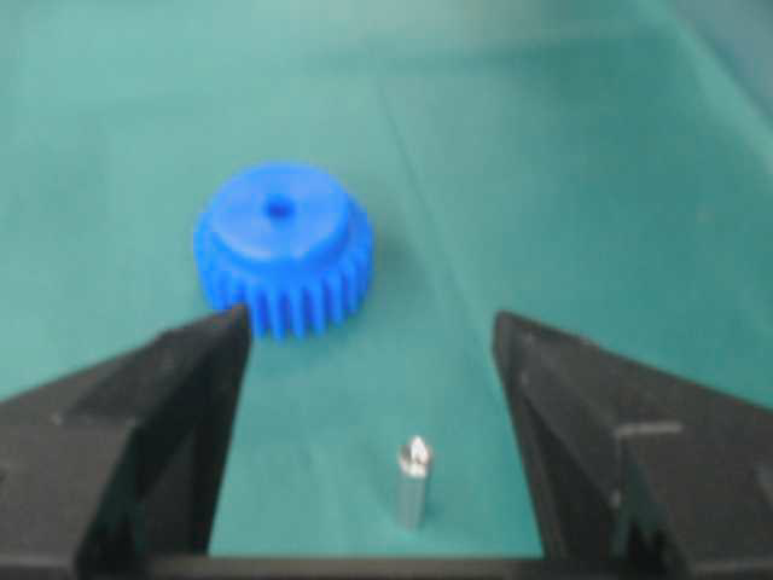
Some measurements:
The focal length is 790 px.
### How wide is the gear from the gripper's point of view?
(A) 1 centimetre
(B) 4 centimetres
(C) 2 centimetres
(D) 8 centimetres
D

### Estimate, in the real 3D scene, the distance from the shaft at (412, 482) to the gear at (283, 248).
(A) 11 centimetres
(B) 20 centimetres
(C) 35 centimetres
A

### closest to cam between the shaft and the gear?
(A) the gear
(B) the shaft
B

